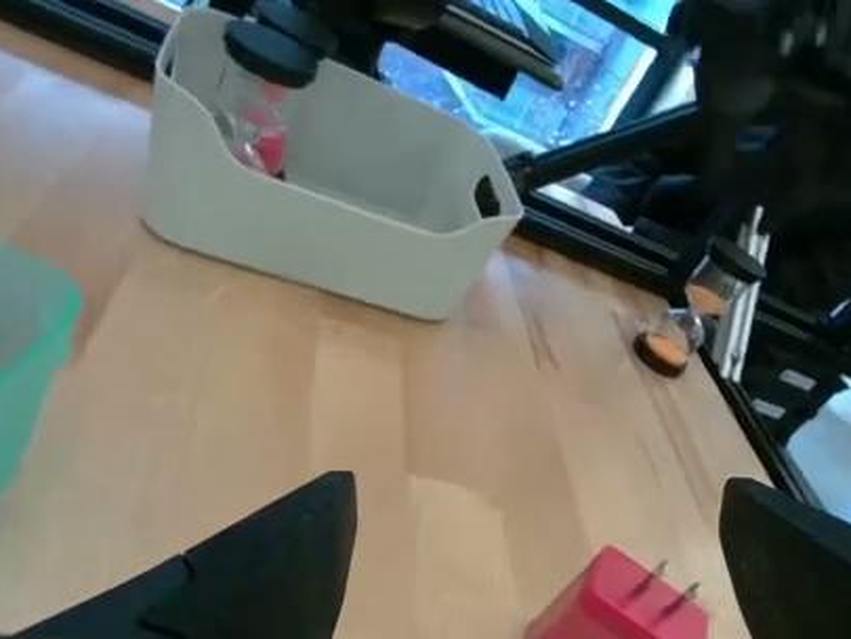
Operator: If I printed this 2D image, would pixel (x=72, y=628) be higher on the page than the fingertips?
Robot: No
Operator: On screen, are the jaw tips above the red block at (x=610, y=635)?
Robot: Yes
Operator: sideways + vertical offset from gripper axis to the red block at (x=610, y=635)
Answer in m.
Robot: 0.037 m right, then 0.105 m down
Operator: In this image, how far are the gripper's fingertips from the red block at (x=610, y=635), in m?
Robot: Approximately 0.146 m
